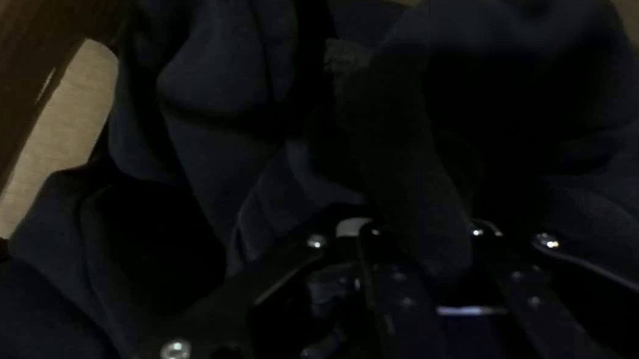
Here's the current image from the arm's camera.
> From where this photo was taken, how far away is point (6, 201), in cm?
The depth is 21 centimeters.
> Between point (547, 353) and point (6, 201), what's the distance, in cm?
23 centimeters or so.
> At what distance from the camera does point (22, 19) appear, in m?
I'd say 0.19 meters.
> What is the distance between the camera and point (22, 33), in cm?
Roughly 19 centimeters.
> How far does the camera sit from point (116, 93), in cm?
22 centimeters or so.
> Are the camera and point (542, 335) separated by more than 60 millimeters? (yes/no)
Yes
